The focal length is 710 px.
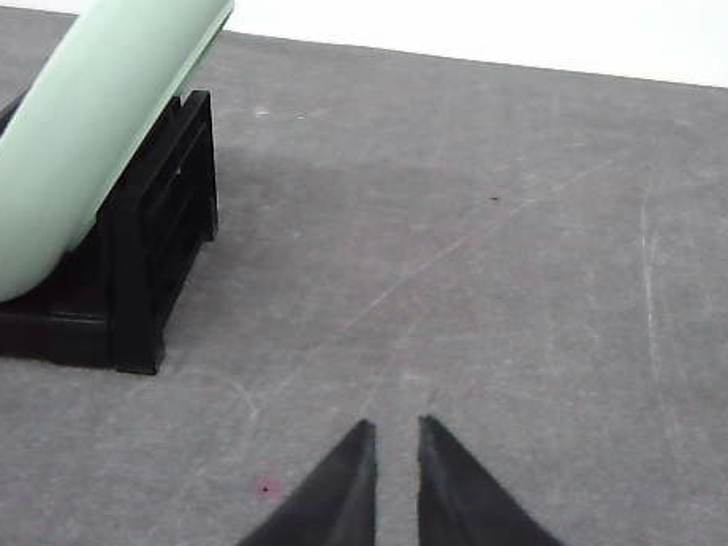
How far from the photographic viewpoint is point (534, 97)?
0.616 metres

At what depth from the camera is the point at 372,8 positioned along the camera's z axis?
67.1cm

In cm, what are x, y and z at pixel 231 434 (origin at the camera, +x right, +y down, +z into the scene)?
(-5.0, 6.1, 27.5)

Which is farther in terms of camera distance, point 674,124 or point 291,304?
point 674,124

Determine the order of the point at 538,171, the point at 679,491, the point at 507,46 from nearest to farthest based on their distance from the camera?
the point at 679,491 → the point at 538,171 → the point at 507,46

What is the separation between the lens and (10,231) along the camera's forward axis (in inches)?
9.08

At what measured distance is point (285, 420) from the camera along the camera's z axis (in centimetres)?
28.2

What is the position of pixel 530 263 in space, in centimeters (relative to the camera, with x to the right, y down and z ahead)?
(9.2, -0.5, 39.1)

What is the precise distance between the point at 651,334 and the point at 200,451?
0.718ft

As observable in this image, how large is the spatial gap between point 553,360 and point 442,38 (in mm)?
443

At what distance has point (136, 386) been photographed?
29.2 centimetres

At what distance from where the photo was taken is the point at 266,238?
0.392 metres

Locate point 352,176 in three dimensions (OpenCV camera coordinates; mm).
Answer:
(-8, -62, 461)

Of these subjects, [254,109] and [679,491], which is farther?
[254,109]

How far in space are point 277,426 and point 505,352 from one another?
112mm

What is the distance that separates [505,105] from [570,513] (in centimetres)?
41.1

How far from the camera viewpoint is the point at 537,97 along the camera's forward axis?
2.023 ft

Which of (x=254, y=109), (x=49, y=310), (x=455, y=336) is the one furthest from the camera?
(x=254, y=109)

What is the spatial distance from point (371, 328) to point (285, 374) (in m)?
0.050

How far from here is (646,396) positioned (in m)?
0.308

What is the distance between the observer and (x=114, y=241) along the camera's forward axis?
0.877 feet

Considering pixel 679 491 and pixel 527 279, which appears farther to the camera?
pixel 527 279

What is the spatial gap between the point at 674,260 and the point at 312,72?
35.1 centimetres
